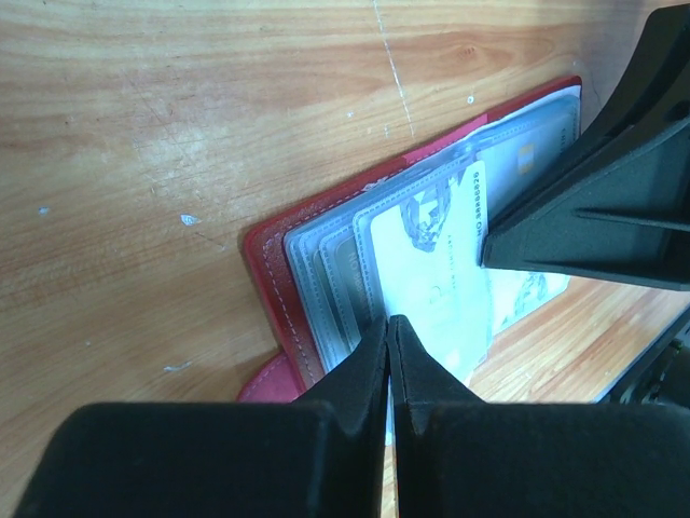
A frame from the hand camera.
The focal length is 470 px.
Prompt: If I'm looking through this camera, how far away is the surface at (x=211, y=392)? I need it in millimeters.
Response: 135

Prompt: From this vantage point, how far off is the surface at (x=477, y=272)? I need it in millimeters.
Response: 182

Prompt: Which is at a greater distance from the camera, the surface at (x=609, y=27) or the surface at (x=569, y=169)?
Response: surface at (x=609, y=27)

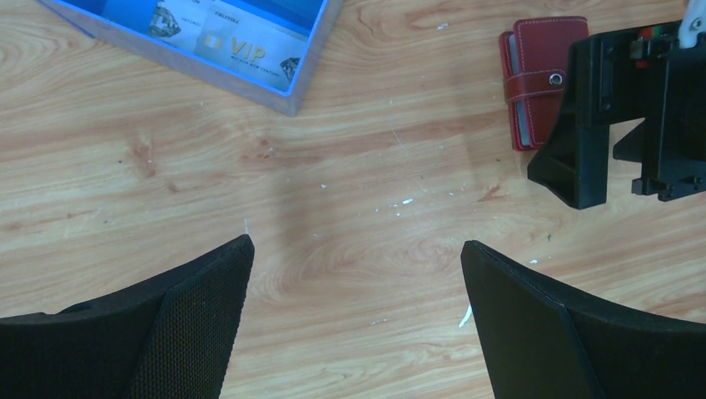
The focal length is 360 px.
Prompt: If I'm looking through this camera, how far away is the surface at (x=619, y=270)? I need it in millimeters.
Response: 325

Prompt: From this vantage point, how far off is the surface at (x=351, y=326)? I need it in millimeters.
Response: 294

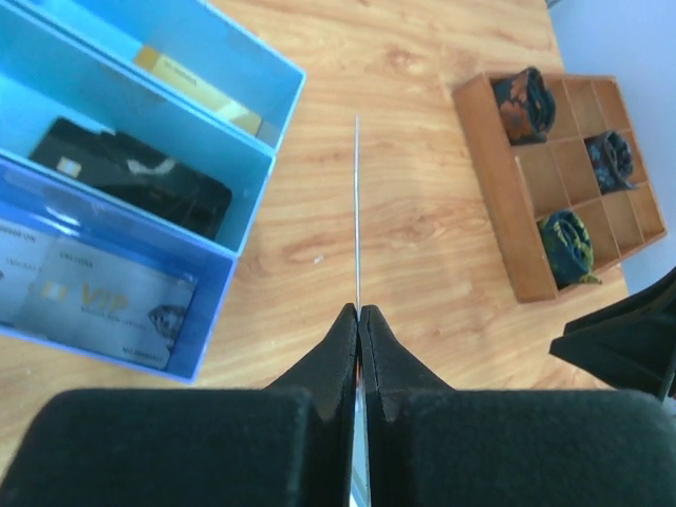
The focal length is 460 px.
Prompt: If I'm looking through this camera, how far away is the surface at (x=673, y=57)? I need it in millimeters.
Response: 634

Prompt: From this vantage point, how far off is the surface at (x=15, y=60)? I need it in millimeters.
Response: 272

